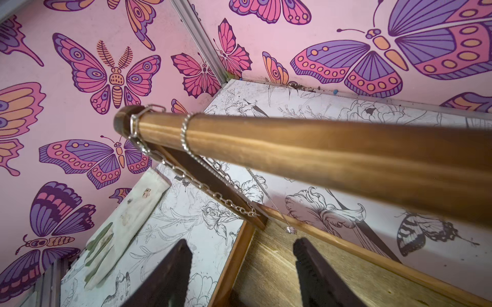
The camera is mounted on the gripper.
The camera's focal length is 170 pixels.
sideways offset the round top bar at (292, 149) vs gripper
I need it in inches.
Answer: Right 0.5 inches.
